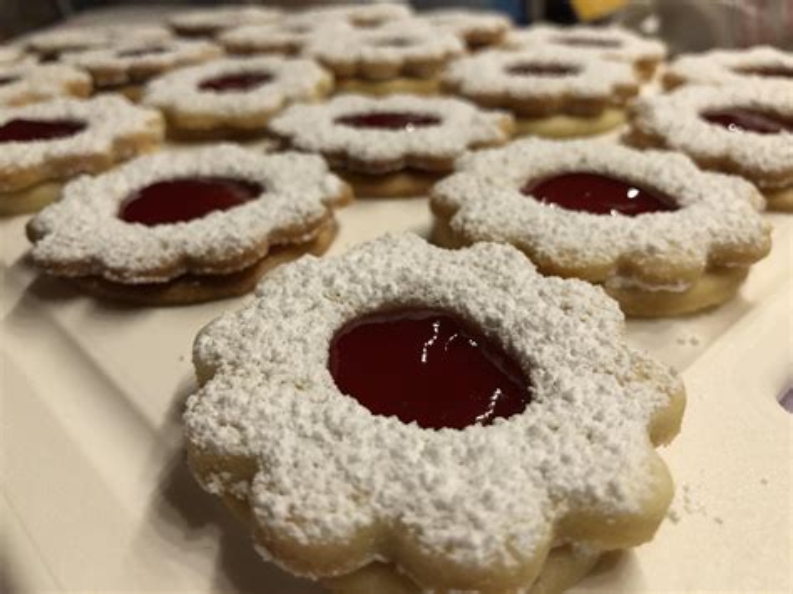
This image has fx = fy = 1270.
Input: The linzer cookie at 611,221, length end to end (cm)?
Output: 5.5
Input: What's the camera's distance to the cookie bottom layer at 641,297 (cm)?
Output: 20.4
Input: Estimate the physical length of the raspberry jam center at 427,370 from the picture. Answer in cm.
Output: 2.8
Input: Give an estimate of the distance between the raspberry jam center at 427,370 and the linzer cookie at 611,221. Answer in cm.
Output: 5.2
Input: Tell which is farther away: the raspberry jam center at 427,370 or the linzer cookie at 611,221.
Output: linzer cookie
